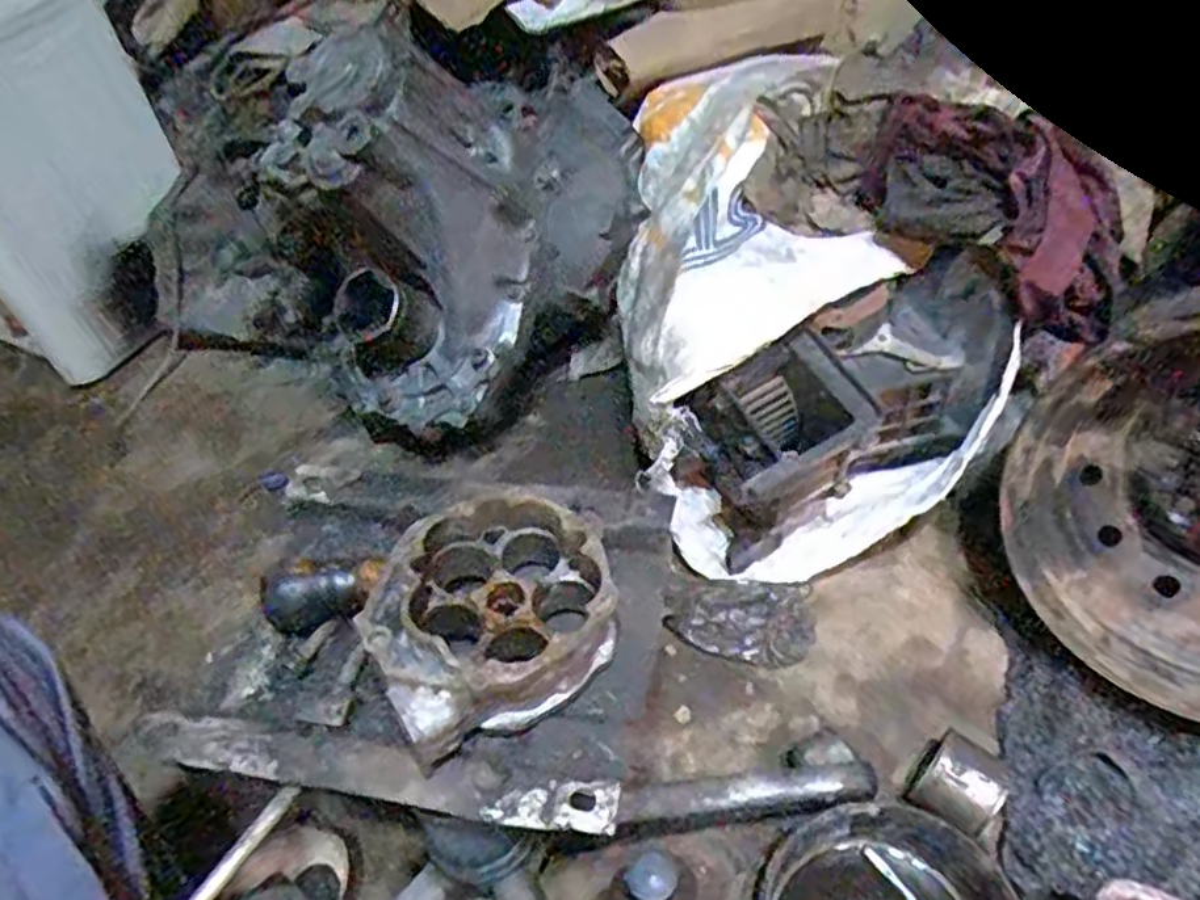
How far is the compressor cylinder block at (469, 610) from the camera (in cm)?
39.1
